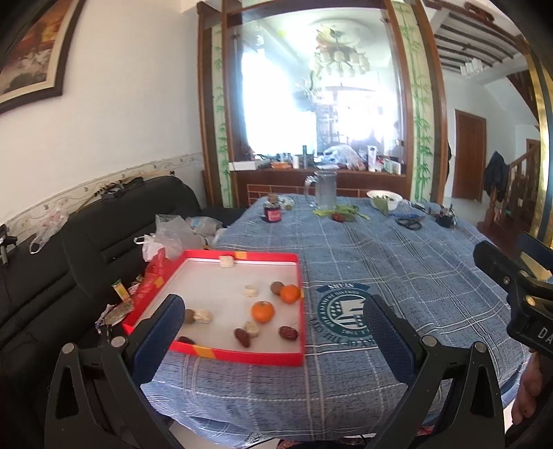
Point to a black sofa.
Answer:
(114, 221)

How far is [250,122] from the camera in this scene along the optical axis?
4.939 ft

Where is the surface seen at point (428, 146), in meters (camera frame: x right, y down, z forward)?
(1.015, -0.574, 1.044)

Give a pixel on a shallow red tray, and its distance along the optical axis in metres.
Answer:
(241, 355), 0.220 metres

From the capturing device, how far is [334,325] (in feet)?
0.959

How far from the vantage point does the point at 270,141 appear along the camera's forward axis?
1514 mm

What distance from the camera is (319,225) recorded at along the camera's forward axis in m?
0.650

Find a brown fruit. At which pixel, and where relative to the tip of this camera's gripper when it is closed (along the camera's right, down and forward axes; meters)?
(276, 287), offset (0.004, 0.057, 0.226)

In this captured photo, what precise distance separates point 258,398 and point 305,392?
0.054 metres

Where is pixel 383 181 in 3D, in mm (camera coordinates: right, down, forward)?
(647, -312, 1121)

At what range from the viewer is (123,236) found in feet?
3.000

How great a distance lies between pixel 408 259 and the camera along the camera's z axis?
1.418 ft

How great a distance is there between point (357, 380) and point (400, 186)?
3.964ft

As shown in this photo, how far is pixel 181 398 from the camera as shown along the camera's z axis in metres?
0.196

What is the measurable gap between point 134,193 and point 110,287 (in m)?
0.567

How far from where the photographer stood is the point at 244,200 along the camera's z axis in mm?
1558

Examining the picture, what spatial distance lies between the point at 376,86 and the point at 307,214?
1.105 meters

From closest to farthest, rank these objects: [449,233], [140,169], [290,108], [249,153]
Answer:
[449,233] < [140,169] < [290,108] < [249,153]

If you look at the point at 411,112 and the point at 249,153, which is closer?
the point at 411,112

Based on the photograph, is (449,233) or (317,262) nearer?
(317,262)
